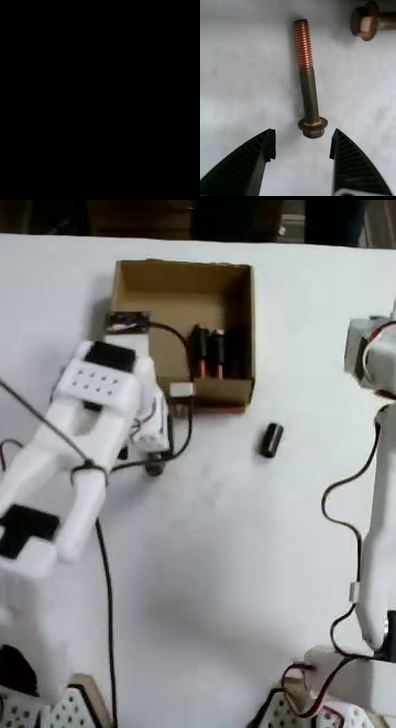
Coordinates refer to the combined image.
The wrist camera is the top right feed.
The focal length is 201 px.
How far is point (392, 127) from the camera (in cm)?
15.5
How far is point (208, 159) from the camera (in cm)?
16.7
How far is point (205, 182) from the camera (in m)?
0.088
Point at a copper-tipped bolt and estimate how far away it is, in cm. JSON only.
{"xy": [308, 80], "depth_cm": 13.6}
